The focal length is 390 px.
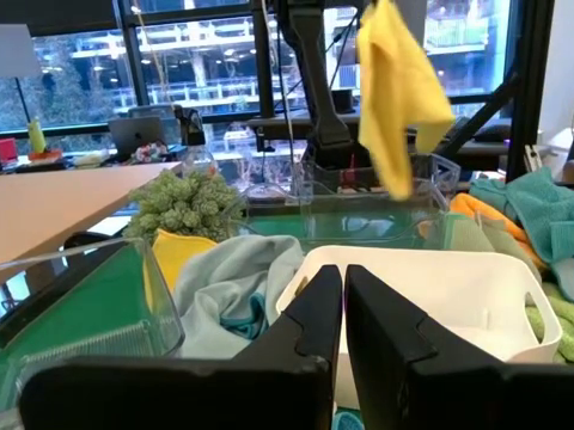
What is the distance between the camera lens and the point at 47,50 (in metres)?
3.30

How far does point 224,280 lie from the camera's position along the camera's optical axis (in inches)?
14.27

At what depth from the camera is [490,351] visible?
1.094 feet

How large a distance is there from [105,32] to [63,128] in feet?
3.02

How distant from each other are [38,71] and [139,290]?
3.51 metres

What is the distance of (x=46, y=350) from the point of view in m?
0.40

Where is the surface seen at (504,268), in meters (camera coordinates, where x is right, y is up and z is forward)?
(0.196, -0.048, 0.342)

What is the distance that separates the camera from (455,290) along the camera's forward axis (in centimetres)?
35.4

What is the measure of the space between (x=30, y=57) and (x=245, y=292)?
3622mm

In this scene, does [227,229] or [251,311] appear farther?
[227,229]

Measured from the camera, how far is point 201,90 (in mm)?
3431

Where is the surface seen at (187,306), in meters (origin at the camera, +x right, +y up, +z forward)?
(-0.089, -0.082, 0.348)

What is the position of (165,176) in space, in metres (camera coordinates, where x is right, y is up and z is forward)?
(-0.162, 0.052, 0.522)

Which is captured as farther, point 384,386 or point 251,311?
point 251,311

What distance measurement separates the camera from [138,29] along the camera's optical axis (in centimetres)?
328.9

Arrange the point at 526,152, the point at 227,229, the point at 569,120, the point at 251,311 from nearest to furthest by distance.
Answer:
1. the point at 251,311
2. the point at 227,229
3. the point at 526,152
4. the point at 569,120

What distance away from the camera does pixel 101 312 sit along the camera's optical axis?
18.12 inches

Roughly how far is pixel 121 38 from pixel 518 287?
3.72m

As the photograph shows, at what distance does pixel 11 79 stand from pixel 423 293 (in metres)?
4.03

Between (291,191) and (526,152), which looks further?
(291,191)

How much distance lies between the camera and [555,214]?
0.43 meters

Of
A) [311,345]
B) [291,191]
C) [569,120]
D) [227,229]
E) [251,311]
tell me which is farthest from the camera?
[569,120]

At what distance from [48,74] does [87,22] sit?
0.57m
